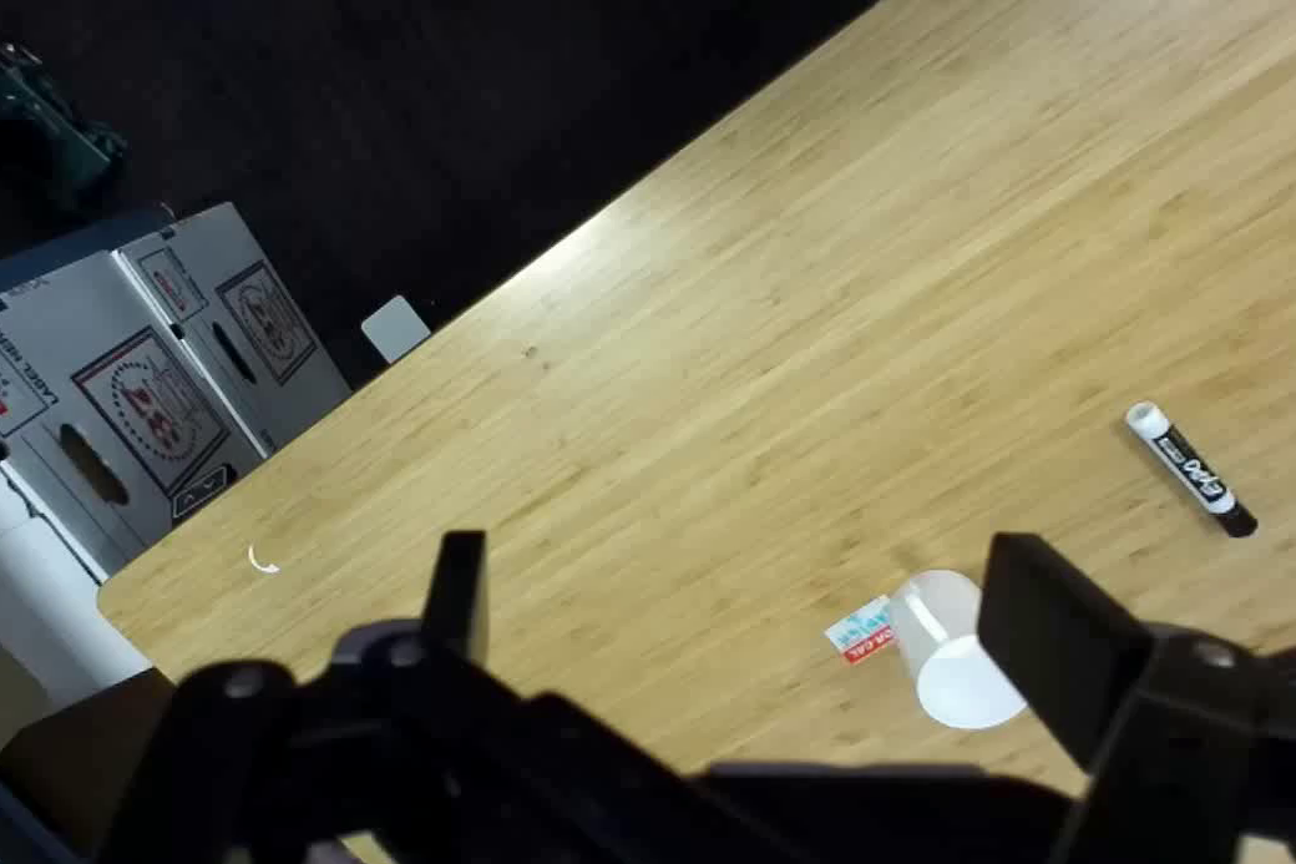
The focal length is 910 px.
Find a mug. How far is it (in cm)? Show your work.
Pixel: (963, 680)
Opposite edges: (918, 572), (983, 730)
Span in the image = sqrt((983 - 918)^2 + (730 - 572)^2) = 171 px
True span: about 10.8 cm
Distance = focal length * true span / span in the image = 910 * 10.8 / 171 = 57.5 cm
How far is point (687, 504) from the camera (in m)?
0.628
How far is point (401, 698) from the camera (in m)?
0.106
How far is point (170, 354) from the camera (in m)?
1.027
